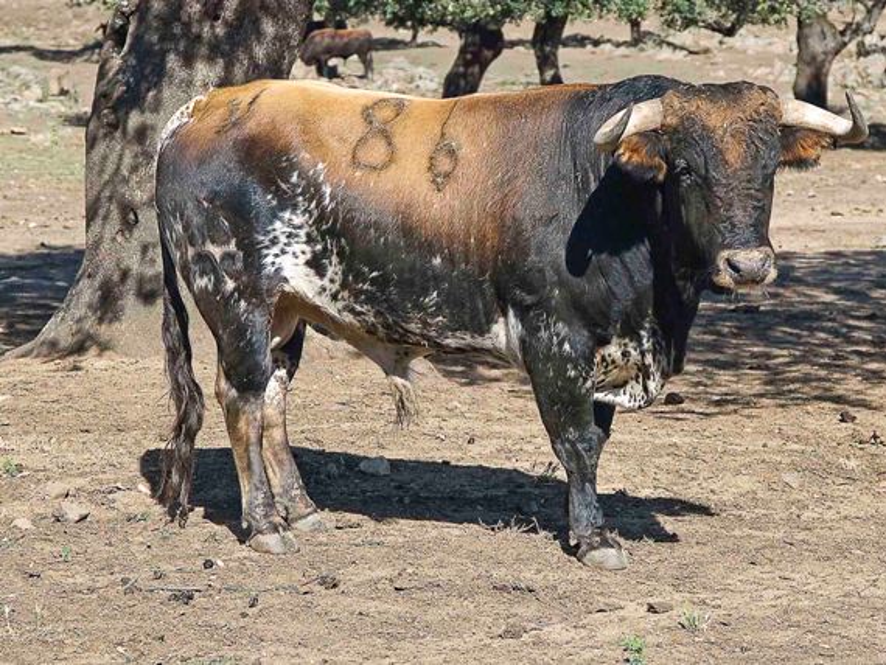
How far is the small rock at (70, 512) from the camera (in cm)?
1257.8
